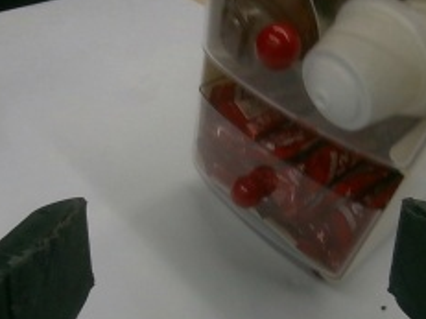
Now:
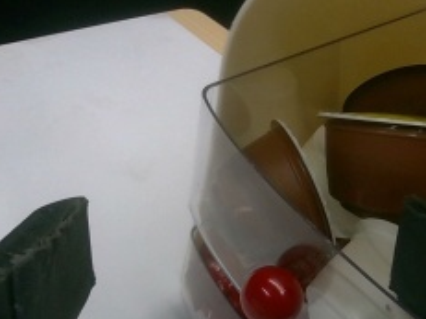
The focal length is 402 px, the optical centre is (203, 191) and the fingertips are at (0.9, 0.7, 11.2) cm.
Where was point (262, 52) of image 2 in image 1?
out of view
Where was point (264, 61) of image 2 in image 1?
out of view
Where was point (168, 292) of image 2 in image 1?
[182, 177]
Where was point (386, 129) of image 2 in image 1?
out of view
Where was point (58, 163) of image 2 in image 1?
[71, 94]
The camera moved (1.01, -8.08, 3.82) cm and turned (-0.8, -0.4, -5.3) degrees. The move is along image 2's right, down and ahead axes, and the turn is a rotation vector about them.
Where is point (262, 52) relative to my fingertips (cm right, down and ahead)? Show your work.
Match in image 1: out of view, so can't triangulate
Depth ≈ 13.3 cm
Right of the camera = (x − centre x) × depth / focal length = (262 − 203) × 13.3 / 402 = 2.0 cm
Down from the camera = (y − centre y) × depth / focal length = (52 − 191) × 13.3 / 402 = -4.6 cm
From the fingertips = (right, down, depth) − fingertips = (2.0, -4.6, 13.3) − (0.9, 0.7, 11.2) = (1.1, -5.3, 2.1) cm
Between the fingers? no
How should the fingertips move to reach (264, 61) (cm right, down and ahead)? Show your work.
Match in image 1: out of view, so can't triangulate
Depth ≈ 13.8 cm
Right of the camera = (x − centre x) × depth / focal length = (264 − 203) × 13.8 / 402 = 2.1 cm
Down from the camera = (y − centre y) × depth / focal length = (61 − 191) × 13.8 / 402 = -4.5 cm
From the fingertips = (right, down, depth) − fingertips = (2.1, -4.5, 13.8) − (0.9, 0.7, 11.2) = (1.2, -5.2, 2.6) cm
Between the fingers? no
